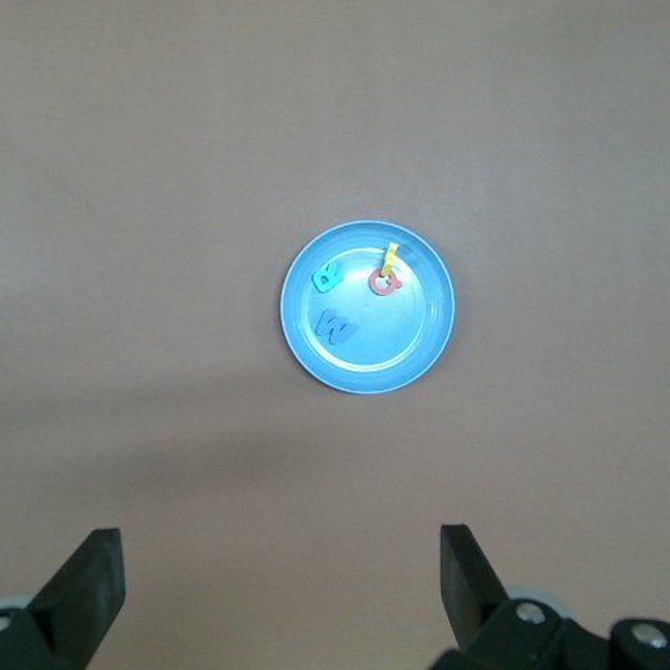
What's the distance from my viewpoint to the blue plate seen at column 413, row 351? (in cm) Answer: Maybe 62.9 cm.
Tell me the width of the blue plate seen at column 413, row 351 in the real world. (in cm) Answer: My estimate is 19.9 cm.
